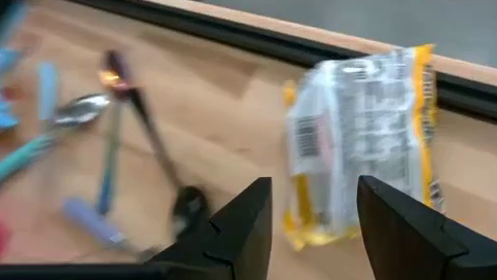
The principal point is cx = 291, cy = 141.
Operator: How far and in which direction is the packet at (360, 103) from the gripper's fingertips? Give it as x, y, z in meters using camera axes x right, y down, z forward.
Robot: (0.037, -0.042, 0.115)
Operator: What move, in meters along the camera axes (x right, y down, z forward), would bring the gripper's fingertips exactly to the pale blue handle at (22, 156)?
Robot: (-0.319, 0.003, 0.275)
